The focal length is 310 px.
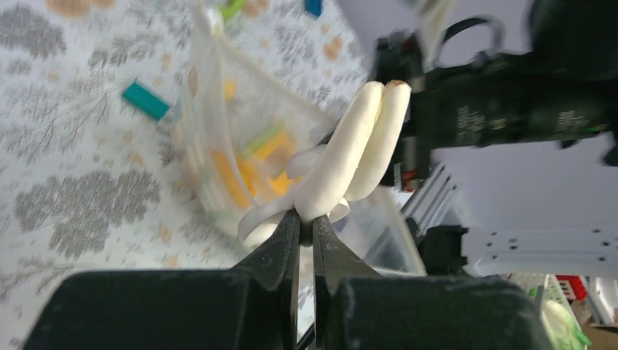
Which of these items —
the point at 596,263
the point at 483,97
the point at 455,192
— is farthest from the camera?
the point at 455,192

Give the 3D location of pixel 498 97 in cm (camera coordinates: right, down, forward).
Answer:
(11.6, -5.0, 19.3)

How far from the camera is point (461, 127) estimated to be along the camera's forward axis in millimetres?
203

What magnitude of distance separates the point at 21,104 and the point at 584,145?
2.807 feet

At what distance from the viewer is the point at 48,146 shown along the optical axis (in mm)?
325

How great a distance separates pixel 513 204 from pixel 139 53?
798mm

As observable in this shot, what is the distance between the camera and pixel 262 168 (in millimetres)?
462

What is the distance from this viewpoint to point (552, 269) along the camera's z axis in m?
0.388

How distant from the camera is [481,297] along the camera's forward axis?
32mm

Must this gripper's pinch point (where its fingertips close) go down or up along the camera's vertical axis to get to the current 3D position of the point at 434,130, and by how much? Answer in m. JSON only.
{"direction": "up", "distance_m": 0.049}

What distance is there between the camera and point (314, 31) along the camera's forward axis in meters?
0.629

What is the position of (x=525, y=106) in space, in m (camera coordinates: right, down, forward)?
(0.133, -0.045, 0.192)

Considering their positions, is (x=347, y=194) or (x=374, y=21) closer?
(x=347, y=194)

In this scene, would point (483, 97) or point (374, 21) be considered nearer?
point (483, 97)

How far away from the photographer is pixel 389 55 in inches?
7.49

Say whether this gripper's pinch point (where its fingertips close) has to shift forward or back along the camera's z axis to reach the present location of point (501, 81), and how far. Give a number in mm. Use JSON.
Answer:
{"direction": "forward", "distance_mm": 42}

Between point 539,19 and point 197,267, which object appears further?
point 197,267

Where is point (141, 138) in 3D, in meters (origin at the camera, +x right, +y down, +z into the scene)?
(-0.208, -0.049, 0.383)

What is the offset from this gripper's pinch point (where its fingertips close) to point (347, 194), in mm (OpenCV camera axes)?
(19, -11, -2)

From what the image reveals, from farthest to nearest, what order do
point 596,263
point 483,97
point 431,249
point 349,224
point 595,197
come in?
point 595,197 → point 349,224 → point 431,249 → point 596,263 → point 483,97

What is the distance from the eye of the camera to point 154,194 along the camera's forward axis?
1.231 ft

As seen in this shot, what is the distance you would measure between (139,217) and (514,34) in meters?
0.673

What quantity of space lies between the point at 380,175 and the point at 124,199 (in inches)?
12.79

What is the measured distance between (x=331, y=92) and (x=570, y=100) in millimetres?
459

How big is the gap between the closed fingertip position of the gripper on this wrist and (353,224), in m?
0.414

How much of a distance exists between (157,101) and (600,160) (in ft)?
2.501

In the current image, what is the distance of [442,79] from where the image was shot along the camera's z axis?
201 mm
